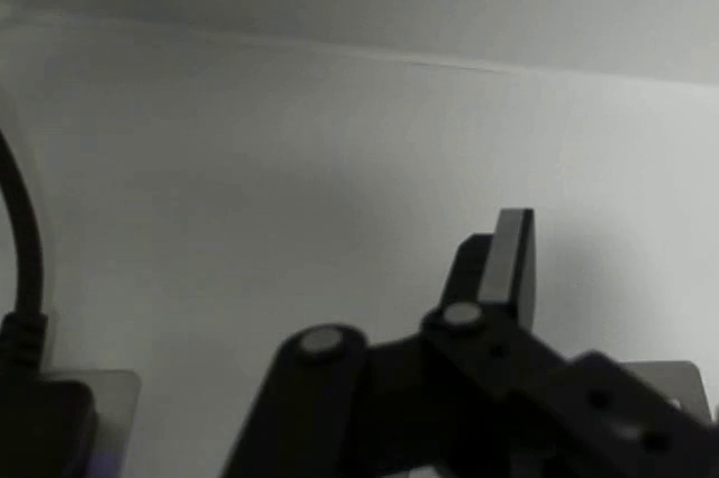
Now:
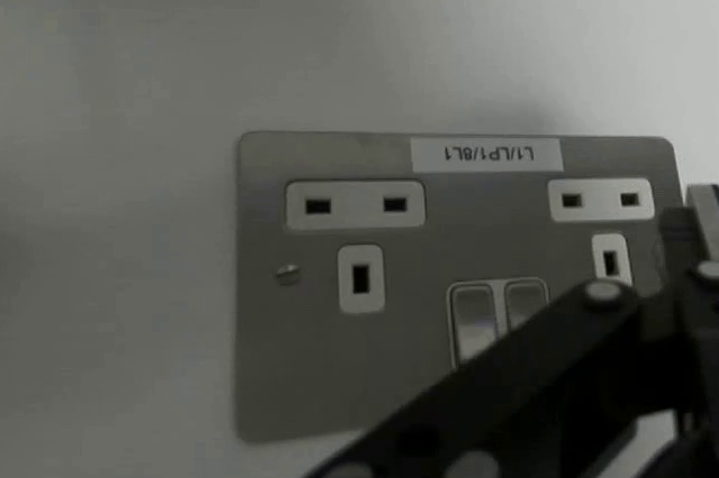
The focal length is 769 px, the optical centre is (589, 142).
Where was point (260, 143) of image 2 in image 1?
hidden
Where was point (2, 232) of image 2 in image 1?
[146, 462]
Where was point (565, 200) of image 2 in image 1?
hidden
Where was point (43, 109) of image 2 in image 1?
[184, 359]
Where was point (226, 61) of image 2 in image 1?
[324, 313]
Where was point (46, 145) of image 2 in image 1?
[184, 388]
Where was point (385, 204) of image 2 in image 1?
hidden
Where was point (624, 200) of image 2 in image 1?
hidden
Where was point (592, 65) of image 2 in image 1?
[622, 300]
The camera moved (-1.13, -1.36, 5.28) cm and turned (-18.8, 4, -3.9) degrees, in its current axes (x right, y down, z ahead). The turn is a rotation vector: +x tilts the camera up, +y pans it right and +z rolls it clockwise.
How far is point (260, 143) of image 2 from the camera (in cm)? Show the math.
In image 1: hidden, so can't triangulate
Depth ≈ 22.3 cm
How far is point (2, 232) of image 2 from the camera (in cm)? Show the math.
In image 1: (146, 462)
Lens distortion: small
Corrected for the turn = (146, 462) rotated by (18.8, -4, 3.9) degrees = (94, 170)
Disparity in x = 94 − 2 = 92 px
Pixels from centre = 94 − 589 = -495 px
Depth = (focal length × move right − pixels from centre × move ahead) / disparity = (769 × (-1.13) − (-495) × 5.28) / 92 = (-868.97 − (-2613.6)) / 92 = 1744.63 / 92 = 19.0 cm
